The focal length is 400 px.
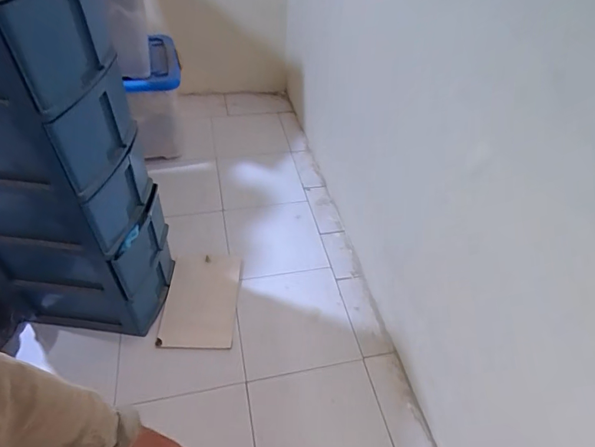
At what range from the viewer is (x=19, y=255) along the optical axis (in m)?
1.125

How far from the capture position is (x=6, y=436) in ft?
1.040

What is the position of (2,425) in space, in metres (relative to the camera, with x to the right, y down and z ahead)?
(-0.230, 0.157, 0.310)

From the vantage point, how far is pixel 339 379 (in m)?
1.283

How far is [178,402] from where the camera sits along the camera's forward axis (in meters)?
1.231

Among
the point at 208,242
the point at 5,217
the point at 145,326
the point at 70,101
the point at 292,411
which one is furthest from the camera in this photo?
the point at 208,242

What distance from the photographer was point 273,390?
1257mm

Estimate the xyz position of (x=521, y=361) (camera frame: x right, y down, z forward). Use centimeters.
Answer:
(61.8, 37.9, 109.8)

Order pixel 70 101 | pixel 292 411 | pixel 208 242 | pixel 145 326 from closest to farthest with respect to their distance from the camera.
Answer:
pixel 70 101, pixel 292 411, pixel 145 326, pixel 208 242

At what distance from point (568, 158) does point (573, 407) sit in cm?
63.6

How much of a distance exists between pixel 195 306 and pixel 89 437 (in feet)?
3.575

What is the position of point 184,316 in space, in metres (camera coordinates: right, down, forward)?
(-0.407, 0.333, 1.427)

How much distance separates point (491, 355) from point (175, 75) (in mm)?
1719

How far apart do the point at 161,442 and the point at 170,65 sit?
5.841 ft

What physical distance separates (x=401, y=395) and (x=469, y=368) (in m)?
0.230

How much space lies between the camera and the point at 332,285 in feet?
5.276

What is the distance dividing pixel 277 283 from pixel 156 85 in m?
1.038

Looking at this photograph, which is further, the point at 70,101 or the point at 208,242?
the point at 208,242

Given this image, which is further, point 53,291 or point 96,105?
point 53,291

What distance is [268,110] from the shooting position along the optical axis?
237.2 centimetres

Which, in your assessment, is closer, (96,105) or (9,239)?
(96,105)

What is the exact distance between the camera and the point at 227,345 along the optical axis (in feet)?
4.447

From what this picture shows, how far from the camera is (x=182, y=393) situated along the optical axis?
1249mm
